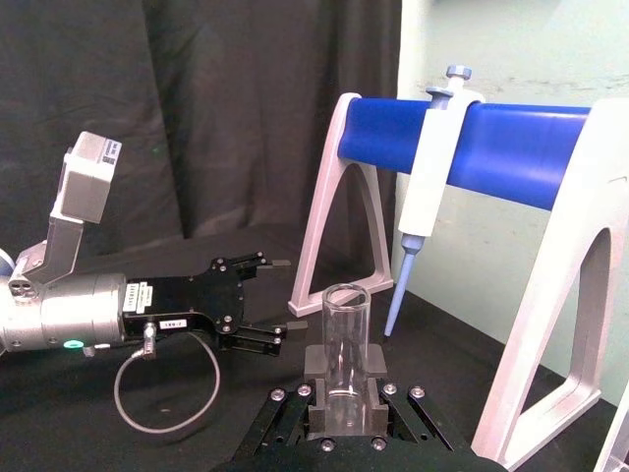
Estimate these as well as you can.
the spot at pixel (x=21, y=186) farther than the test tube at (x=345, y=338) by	45.3 cm
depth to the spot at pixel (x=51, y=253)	25.6 cm
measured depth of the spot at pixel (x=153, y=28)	62.0 cm
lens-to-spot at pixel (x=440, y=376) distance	41.3 cm
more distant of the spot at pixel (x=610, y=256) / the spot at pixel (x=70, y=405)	The spot at pixel (x=70, y=405)
